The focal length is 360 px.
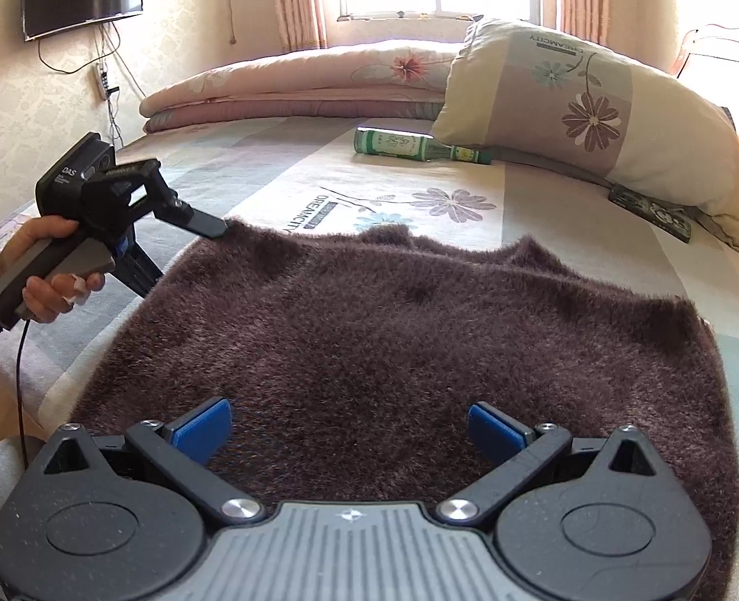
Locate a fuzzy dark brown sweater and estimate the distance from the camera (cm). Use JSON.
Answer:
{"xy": [413, 323], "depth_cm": 24.9}

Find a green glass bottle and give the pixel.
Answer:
(413, 147)

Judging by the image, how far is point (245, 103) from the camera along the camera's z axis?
1.056 metres

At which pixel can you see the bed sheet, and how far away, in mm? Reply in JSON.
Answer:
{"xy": [285, 175], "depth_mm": 603}

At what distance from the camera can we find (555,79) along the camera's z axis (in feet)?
1.834

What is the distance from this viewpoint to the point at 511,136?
64.5 cm

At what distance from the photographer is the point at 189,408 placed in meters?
0.217

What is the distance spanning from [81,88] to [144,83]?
45.9 centimetres

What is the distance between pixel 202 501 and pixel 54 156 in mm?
2198

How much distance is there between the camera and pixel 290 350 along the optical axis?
245 millimetres

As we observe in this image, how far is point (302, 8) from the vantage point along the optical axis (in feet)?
7.245

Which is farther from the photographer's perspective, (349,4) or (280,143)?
(349,4)

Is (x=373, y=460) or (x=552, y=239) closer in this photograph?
(x=373, y=460)

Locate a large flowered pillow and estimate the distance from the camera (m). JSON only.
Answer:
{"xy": [587, 110], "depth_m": 0.545}

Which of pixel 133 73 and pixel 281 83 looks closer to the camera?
pixel 281 83

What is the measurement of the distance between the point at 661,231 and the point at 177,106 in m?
1.567

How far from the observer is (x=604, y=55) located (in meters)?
0.523

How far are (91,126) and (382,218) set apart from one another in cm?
206.5

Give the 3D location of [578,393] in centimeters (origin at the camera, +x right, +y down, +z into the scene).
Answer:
(13.3, 5.7, 20.2)

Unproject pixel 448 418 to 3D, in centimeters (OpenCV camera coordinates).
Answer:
(4.5, 6.5, 19.6)

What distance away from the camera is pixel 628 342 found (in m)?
0.238
